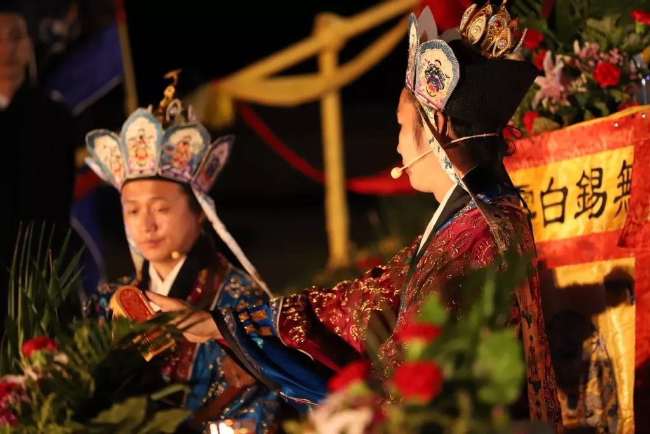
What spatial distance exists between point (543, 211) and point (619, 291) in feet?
1.47

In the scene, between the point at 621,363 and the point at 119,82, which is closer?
the point at 621,363

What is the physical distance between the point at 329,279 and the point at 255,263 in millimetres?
6935

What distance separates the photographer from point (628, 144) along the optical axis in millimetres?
5340

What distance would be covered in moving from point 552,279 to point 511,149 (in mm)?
889

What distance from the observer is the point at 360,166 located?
17.8 m

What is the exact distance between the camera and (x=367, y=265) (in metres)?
8.62

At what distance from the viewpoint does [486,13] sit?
4.62 m

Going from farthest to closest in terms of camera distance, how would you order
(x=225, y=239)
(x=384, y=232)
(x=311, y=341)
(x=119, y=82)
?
(x=119, y=82)
(x=384, y=232)
(x=225, y=239)
(x=311, y=341)

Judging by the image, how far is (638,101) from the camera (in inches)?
222

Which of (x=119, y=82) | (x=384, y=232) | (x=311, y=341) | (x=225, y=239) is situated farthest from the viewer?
(x=119, y=82)

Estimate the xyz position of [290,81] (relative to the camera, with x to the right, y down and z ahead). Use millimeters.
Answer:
(-188, -739, 11625)

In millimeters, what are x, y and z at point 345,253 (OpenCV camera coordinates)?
(102, 183, 10602)

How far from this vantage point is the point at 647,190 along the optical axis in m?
5.20

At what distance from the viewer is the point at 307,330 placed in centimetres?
502

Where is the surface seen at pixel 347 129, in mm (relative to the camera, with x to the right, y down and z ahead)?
(206, -794, 19516)

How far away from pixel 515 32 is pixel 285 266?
35.3ft

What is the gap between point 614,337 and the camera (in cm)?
543

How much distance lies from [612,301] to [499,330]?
73.1 inches

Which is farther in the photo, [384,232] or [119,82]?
[119,82]

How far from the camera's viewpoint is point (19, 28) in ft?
30.5

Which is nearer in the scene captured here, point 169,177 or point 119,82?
point 169,177

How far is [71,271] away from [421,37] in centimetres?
102
